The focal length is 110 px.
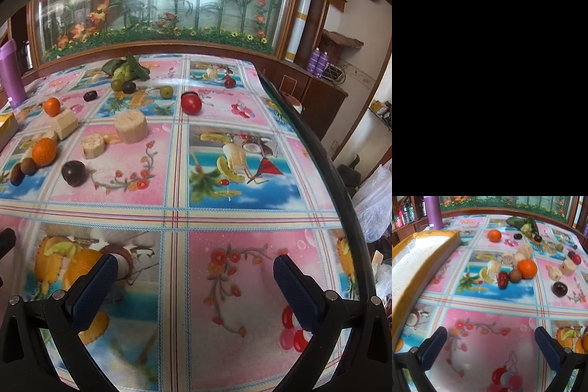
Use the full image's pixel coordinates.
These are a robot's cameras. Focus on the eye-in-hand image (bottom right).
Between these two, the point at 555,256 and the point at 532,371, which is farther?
the point at 555,256

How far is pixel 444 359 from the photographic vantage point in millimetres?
96

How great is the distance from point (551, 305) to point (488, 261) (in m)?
0.14

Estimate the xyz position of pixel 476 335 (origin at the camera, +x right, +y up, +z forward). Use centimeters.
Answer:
(-1.6, -4.8, 11.7)

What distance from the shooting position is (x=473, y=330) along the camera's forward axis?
120 mm

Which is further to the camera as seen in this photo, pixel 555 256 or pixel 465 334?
pixel 555 256

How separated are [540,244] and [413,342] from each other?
1.232 ft

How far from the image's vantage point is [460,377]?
0.276 feet

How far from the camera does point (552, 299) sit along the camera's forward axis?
14.9cm

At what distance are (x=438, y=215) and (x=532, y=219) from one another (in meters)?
0.37

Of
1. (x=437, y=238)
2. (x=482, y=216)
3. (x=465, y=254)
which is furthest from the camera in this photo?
(x=482, y=216)

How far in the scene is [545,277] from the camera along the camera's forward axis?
179mm

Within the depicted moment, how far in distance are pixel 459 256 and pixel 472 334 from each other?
6.51 inches

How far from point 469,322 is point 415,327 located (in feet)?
0.27

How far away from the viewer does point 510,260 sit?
0.19 meters

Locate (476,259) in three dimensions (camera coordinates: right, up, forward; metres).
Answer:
(-0.027, 0.071, 0.204)

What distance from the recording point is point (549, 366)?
0.06m

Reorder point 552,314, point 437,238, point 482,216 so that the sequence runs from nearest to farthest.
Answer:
point 552,314 < point 437,238 < point 482,216

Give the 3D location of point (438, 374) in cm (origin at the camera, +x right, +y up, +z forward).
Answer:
(-5.9, -9.1, 8.3)

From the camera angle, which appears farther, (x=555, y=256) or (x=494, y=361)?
(x=555, y=256)

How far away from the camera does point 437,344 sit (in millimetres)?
82

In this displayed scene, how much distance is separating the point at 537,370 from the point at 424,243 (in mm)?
391

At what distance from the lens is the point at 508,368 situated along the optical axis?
93mm
